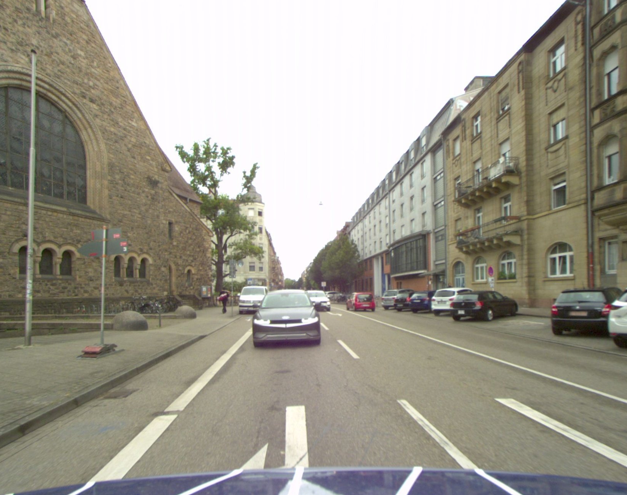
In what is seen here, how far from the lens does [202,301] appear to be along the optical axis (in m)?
26.9

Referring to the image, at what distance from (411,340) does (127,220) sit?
64.6ft

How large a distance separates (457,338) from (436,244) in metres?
25.5

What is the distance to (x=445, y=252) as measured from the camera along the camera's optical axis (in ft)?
108

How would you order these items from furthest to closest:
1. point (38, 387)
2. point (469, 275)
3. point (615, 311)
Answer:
point (469, 275)
point (615, 311)
point (38, 387)

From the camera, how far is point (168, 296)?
82.1ft

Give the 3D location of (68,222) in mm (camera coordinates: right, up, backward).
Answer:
(-13515, 1285, -18986)

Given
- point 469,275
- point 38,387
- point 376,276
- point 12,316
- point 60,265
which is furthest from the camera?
point 376,276

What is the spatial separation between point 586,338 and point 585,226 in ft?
29.4

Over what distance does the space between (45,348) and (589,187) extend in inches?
913

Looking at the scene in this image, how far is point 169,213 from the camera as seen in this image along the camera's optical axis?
90.6 feet

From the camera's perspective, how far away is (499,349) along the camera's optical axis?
9905mm

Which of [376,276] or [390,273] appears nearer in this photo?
[390,273]

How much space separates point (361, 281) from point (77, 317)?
197 ft

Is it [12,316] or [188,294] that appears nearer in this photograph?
[12,316]

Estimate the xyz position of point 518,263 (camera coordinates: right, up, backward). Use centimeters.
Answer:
(1260, -110, -2211)

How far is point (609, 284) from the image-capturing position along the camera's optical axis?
53.4 feet

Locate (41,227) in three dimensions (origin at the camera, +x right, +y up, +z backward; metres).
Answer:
(-13.98, 0.95, -17.65)

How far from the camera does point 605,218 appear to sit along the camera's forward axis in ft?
51.9

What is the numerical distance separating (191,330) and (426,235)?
29398 millimetres

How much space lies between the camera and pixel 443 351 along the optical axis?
9.41 meters

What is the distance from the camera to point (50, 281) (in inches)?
696

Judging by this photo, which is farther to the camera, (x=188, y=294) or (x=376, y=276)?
(x=376, y=276)
